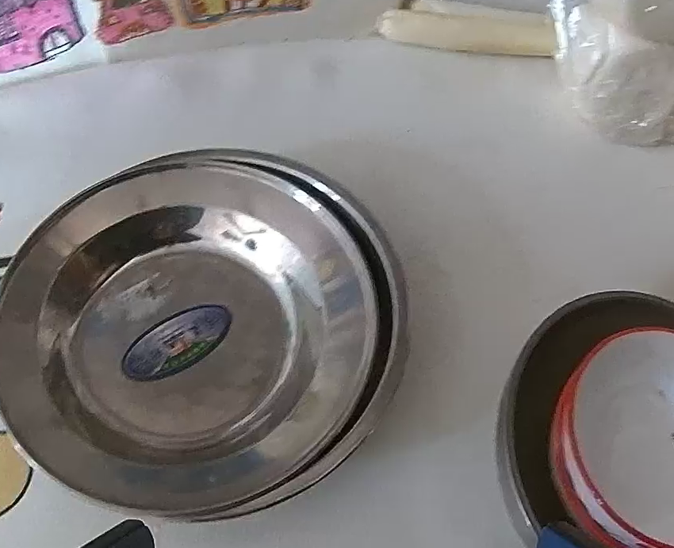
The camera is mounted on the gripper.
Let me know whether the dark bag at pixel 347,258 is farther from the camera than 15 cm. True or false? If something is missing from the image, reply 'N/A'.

N/A

Compare the depth of the point at 553,422 and the point at 274,129; which is closer to the camera?

The point at 553,422

Length of the straight line joining the point at 642,319 and the point at 477,59 in cm?

22.9 cm

Give an estimate of the distance between the grey bowl at pixel 529,394 and the point at 353,362. I need it in cm. If something is missing from the image, reply 'N/A'.

7.0 cm

